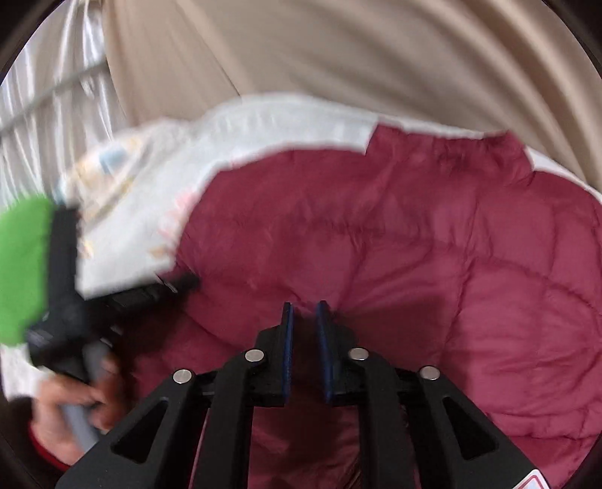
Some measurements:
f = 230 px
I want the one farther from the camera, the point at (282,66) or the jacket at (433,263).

point at (282,66)

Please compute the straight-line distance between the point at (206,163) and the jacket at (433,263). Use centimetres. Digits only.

38.3

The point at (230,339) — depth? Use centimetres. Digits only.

15.4

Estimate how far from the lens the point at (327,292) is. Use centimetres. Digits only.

16.2

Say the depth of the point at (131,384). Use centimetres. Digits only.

12.1

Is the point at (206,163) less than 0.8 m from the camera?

Yes

